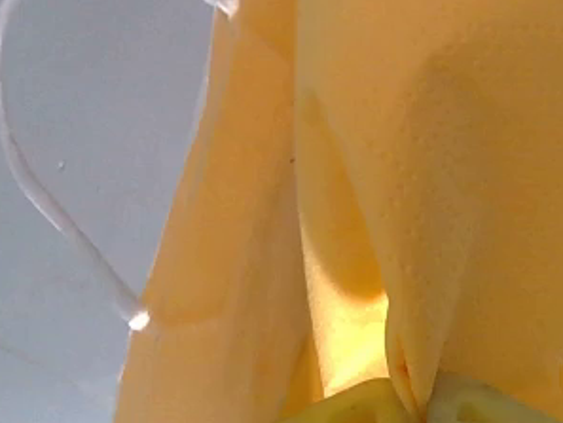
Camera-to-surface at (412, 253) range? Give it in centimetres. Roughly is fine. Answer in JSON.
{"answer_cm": 8}
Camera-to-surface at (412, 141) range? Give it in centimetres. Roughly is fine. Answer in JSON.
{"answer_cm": 8}
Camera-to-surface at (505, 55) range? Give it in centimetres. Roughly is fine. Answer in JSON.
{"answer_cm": 8}
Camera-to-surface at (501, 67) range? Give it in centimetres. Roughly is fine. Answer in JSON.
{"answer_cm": 8}
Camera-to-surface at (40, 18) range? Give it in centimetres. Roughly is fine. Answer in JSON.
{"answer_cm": 49}
